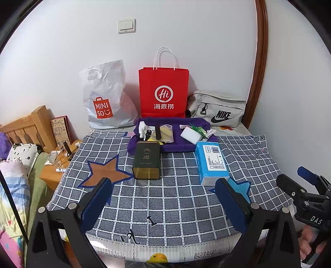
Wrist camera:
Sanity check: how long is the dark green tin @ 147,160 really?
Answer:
The longest measurement of the dark green tin @ 147,160 is around 12.9cm.
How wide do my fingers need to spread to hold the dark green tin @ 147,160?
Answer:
The estimated width of the dark green tin @ 147,160 is 7.9cm.
